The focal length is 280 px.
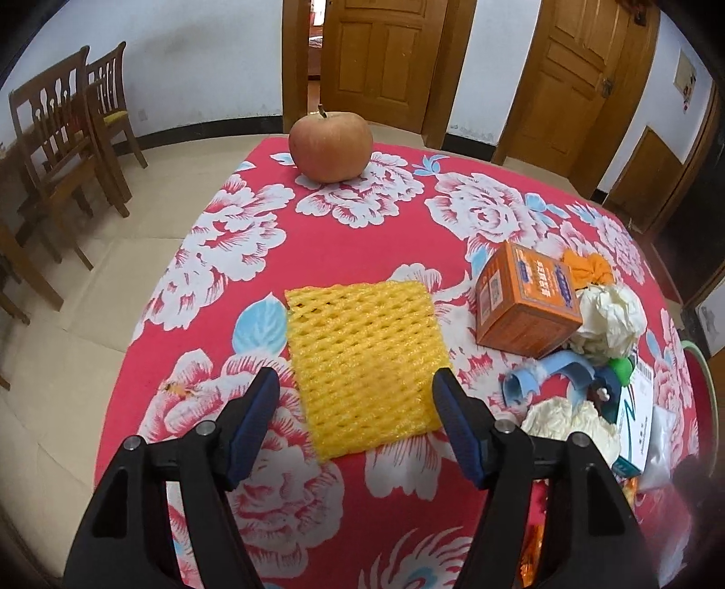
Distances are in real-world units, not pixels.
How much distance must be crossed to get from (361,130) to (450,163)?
13.5cm

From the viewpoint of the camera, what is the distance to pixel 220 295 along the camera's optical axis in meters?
0.153

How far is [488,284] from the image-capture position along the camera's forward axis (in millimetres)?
146

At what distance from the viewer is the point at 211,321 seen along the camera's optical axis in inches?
5.60

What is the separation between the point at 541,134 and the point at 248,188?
218.2cm

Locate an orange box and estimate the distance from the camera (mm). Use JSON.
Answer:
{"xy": [526, 304], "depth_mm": 113}

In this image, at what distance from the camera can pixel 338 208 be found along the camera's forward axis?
0.681 feet

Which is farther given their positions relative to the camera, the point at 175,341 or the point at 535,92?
the point at 535,92

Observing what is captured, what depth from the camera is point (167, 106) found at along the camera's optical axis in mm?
1183

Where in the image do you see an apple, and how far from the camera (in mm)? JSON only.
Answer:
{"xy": [331, 145], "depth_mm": 187}

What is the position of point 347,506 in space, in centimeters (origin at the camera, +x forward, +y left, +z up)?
(9.7, 0.5, -9.0)

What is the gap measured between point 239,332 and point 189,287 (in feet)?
0.171

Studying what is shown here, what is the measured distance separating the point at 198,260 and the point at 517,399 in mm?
217

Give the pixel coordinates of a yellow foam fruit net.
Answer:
[365,363]

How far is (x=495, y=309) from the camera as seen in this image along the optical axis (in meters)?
0.131

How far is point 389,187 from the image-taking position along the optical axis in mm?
231

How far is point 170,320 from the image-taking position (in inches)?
5.47

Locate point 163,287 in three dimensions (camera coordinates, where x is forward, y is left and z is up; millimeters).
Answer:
(151, 129, 8)

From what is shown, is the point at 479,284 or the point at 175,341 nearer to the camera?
the point at 175,341

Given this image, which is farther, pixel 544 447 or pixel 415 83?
pixel 415 83
